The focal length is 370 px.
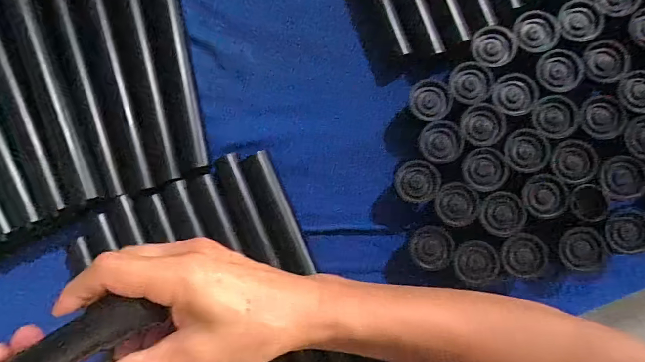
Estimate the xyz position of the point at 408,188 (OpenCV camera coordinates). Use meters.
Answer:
(0.071, 0.006, 0.299)

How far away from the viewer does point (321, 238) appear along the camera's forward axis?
13.62 inches

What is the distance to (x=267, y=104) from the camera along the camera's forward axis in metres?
0.360

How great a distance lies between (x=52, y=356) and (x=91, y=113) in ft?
0.681

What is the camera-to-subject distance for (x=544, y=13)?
29.5 cm

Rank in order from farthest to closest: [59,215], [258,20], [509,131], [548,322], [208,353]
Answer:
[258,20], [59,215], [509,131], [548,322], [208,353]

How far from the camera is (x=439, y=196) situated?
296 millimetres

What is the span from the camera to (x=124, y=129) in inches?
13.34

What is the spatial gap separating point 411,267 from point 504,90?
162 mm

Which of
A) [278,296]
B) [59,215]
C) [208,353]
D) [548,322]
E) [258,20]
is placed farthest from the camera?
[258,20]

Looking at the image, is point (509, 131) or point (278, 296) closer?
point (278, 296)

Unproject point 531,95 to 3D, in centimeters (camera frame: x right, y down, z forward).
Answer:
(16.8, -6.9, 29.2)

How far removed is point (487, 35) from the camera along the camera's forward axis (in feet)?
0.992

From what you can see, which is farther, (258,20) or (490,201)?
(258,20)

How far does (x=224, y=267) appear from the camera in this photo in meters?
0.223

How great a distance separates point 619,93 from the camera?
0.283 meters

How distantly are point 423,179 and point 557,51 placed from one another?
146 mm

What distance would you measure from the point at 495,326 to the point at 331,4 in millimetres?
311

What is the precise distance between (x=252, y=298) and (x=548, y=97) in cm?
27.0

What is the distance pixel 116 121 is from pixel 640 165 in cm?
43.5

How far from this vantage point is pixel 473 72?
29.9cm

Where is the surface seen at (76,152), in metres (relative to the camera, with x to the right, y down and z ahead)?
(-0.213, -0.024, 0.322)

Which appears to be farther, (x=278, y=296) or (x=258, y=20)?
(x=258, y=20)
